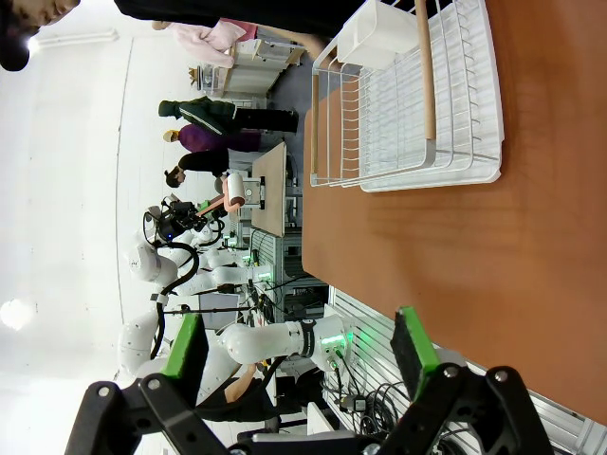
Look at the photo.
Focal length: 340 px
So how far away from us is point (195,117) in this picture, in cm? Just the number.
290.8
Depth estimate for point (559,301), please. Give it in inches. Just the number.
13.3
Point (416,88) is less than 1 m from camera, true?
yes
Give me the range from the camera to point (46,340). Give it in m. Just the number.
3.193
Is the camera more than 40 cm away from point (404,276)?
yes
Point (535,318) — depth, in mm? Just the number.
374
